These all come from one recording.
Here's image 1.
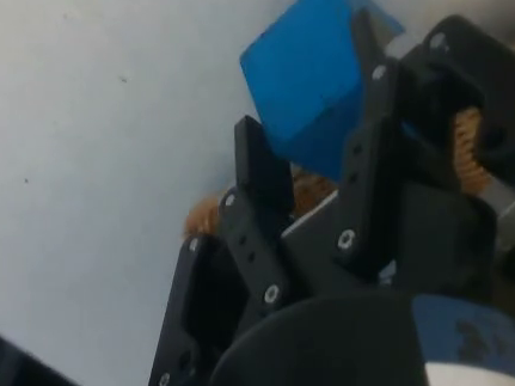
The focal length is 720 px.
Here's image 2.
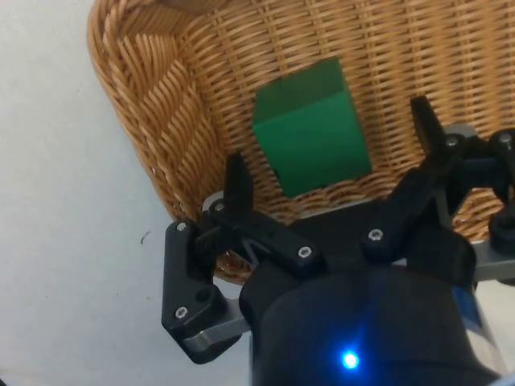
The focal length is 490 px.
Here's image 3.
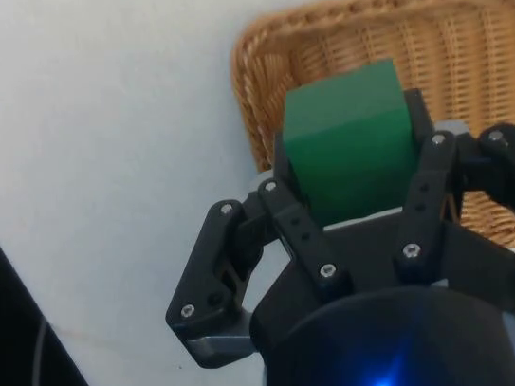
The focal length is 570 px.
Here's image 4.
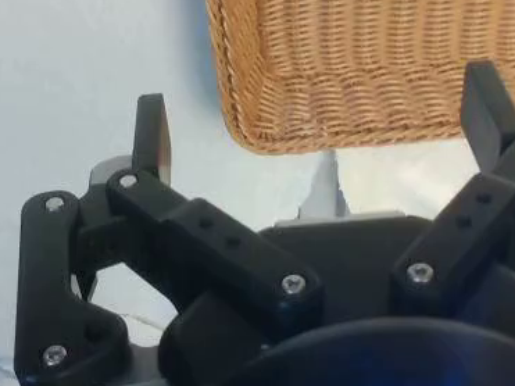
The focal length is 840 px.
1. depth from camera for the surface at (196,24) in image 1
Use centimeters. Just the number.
35.0
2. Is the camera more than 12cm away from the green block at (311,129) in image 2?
Yes.
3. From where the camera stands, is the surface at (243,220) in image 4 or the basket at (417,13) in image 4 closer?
basket at (417,13) in image 4
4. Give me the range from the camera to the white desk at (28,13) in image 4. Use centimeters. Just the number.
60.4
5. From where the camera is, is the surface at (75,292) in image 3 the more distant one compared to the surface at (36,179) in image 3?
Yes.
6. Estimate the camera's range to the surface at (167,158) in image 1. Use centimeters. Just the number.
41.9
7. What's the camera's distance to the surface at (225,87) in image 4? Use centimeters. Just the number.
57.8
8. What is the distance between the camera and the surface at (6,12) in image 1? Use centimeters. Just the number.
35.8
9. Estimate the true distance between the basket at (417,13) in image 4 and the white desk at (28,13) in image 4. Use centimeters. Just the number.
27.6
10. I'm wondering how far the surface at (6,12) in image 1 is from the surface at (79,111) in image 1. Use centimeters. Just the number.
6.7
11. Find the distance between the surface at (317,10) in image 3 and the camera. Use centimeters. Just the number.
32.4
